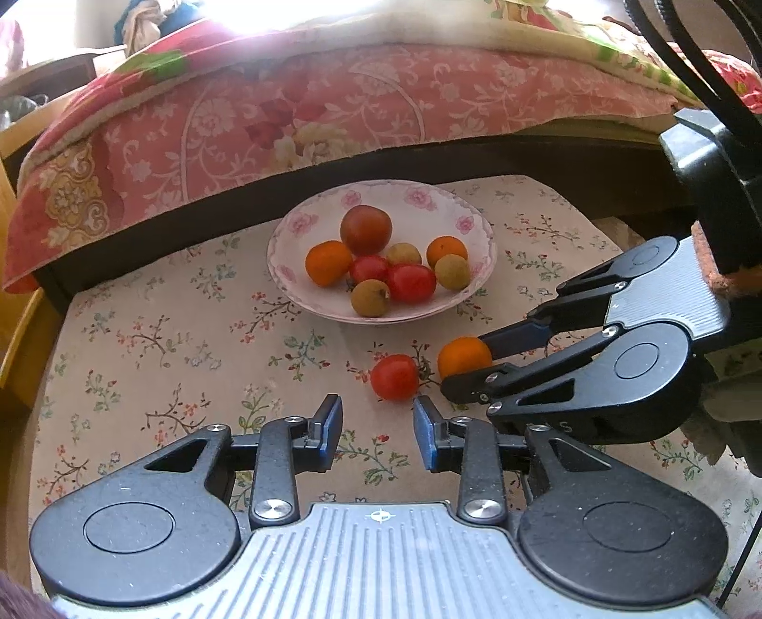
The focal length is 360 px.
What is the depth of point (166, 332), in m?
0.261
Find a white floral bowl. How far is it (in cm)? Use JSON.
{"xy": [469, 224], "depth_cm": 29.6}
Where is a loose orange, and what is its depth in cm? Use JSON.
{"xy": [463, 356], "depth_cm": 21.0}
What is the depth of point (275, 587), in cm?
3.8
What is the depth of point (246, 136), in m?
0.286
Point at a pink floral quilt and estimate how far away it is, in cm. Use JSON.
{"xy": [286, 110], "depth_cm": 28.6}
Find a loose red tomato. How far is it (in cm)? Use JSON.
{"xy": [394, 377], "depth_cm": 20.8}
